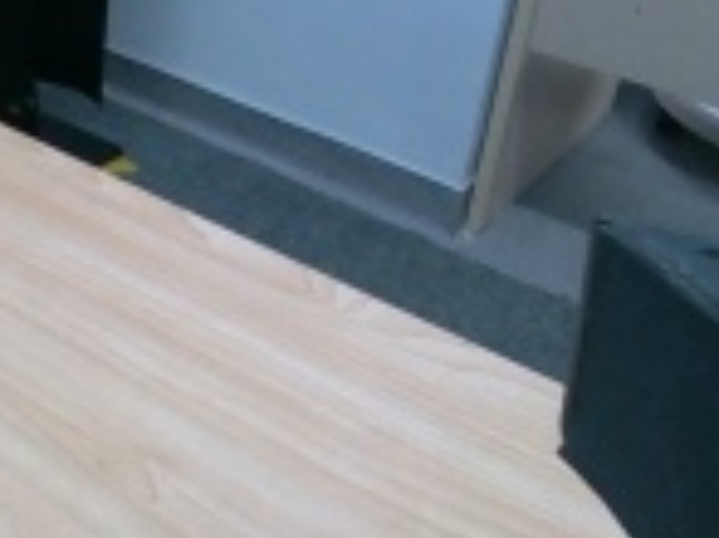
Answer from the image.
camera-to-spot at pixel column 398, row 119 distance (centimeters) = 176
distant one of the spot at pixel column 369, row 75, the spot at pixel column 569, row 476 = spot at pixel column 369, row 75
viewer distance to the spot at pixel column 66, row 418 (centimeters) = 47
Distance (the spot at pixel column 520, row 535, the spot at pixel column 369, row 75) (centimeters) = 135
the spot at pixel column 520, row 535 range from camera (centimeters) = 46
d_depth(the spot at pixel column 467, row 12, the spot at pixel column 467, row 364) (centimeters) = 106
